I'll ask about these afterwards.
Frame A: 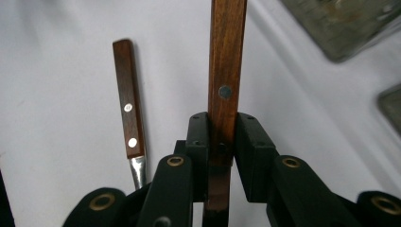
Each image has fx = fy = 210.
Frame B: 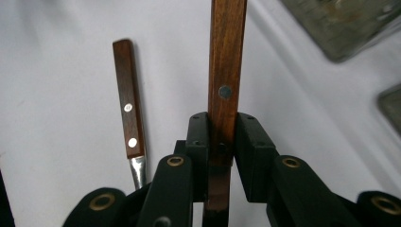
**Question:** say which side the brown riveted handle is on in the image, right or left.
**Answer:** left

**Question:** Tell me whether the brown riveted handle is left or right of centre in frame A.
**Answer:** left

